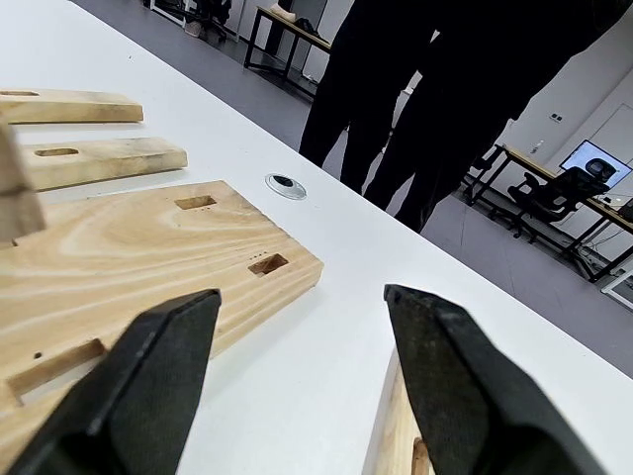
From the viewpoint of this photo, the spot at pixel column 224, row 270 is 0.188m away.
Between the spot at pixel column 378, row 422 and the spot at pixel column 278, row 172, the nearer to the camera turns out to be the spot at pixel column 378, row 422.
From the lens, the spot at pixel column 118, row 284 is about 0.153m away.
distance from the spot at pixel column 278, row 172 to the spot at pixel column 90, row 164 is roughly 0.194m
